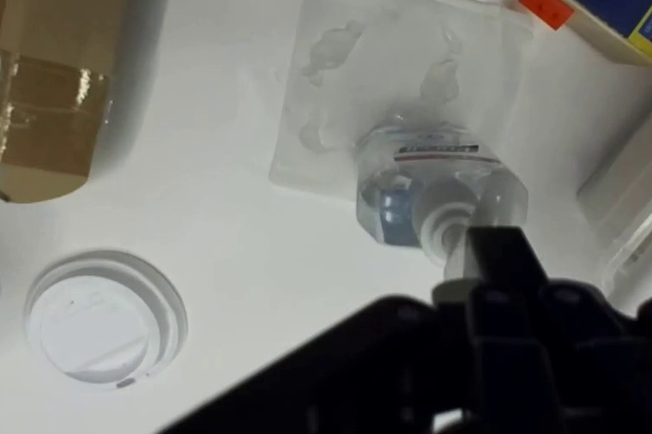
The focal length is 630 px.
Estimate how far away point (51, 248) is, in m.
0.363
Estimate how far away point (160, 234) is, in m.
0.363
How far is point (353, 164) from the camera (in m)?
0.355
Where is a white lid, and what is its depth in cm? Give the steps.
Location: (104, 310)
Edges: (50, 270), (162, 367)
Size in the image = √((162 − 50)² + (367 − 270)²) = 148 px
True size ≈ 8.5 cm
Depth = focal length × true size / size in the image = 630 × 8.5 / 148 = 36.2 cm
